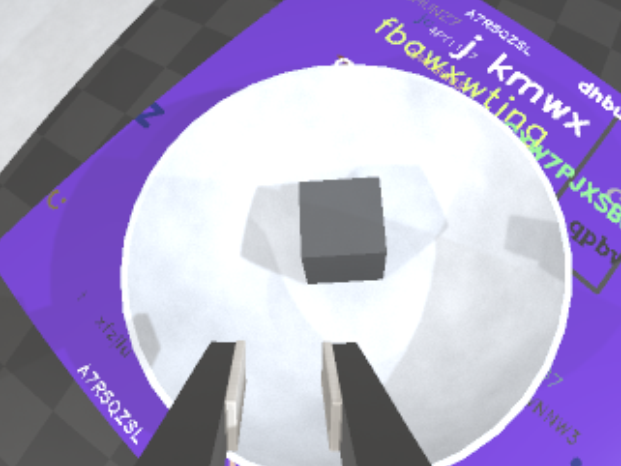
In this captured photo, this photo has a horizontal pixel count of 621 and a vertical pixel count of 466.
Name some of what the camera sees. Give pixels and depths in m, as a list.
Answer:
- block [343, 231]: 0.253 m
- bowl [432, 302]: 0.275 m

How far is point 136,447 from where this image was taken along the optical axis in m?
0.26

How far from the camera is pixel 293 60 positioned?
0.34m

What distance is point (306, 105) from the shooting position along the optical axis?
0.915 ft

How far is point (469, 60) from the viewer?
1.097 ft

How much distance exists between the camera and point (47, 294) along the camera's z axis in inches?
11.60

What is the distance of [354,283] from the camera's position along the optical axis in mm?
282

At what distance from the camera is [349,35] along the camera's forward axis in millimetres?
348
